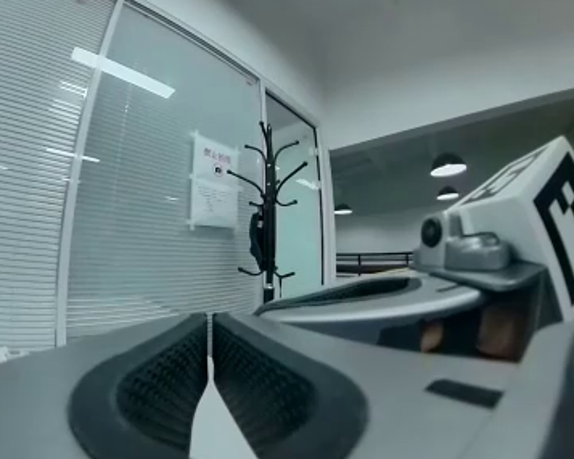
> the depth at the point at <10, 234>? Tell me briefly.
Close to 0.42 metres.
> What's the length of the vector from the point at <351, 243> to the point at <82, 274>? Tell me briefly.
Approximately 5.55 metres.
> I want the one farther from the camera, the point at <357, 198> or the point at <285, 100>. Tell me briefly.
It would be the point at <357, 198>.
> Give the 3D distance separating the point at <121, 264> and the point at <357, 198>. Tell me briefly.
Straight line: 5.52 metres.
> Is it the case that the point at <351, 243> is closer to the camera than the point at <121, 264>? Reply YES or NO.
NO.
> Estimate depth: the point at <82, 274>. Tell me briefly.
Maybe 0.63 metres.
